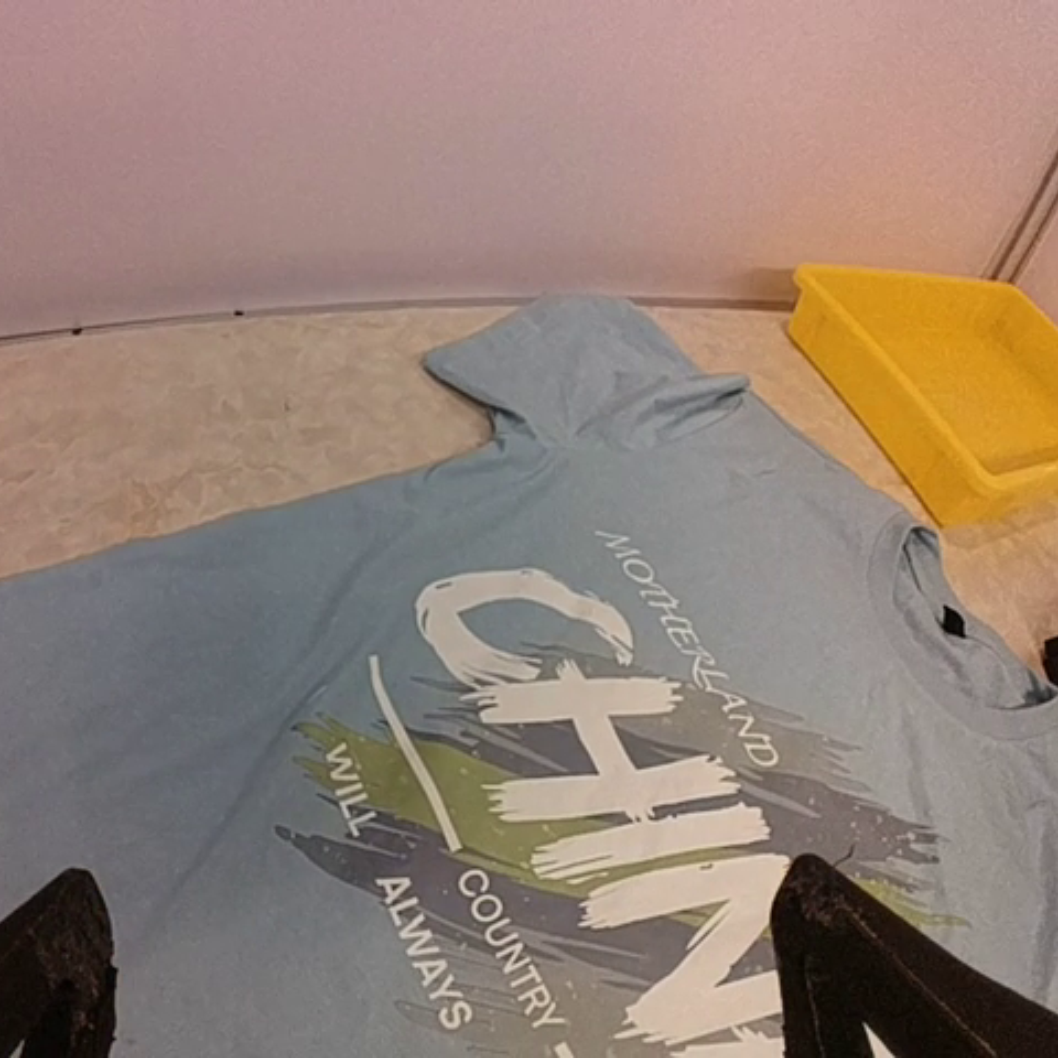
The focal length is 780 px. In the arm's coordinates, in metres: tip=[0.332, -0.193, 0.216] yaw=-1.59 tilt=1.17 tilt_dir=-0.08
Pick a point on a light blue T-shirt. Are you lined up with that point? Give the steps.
Light blue T-shirt: pixel (450, 759)
Spot straight below the gripper: (356, 1026)
Offset right in the image ≈ 0.038 m
Offset up in the image ≈ 0.115 m
Image right, in the arm's axes = (cos(yaw), sin(yaw)) = (cos(-1.59), sin(-1.59)) = (-0.019, -1.000)
Image up, in the arm's axes = (-sin(yaw), cos(yaw)) = (1.000, -0.019)
Move = offset right × image right + offset up × image up = 0.038 × (-0.019, -1.000) + 0.115 × (1.000, -0.019) = (0.114, -0.040) m
Target = tip + move = (0.332, -0.193) + (0.114, -0.040) = (0.446, -0.233) m
Length of the move = √(0.114² + (-0.040)²) = 0.121 m
Lined up (within 0.02 m)? 0.121 ≥ 0.02, so no
